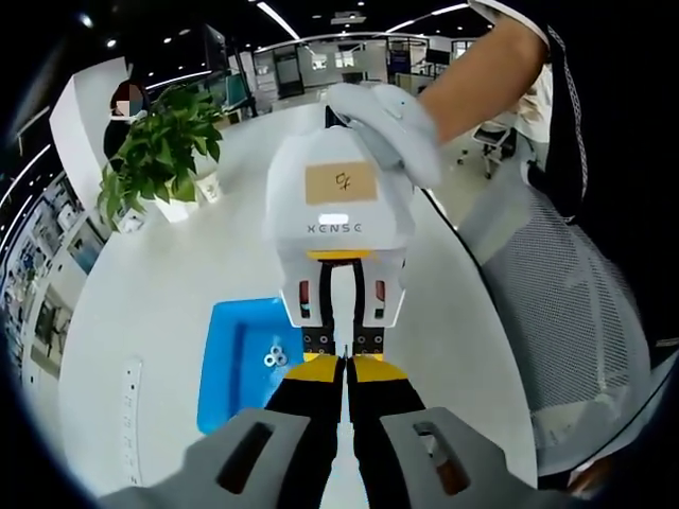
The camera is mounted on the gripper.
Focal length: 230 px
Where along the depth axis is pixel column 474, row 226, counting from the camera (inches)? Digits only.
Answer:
13.0
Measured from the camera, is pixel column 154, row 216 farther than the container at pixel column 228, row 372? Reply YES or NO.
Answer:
YES.
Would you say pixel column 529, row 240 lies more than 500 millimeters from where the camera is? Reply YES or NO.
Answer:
NO.
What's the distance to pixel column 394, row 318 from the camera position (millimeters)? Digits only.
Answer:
151
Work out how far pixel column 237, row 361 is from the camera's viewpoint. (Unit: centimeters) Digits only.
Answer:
24.4
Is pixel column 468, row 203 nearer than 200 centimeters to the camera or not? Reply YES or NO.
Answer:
YES.
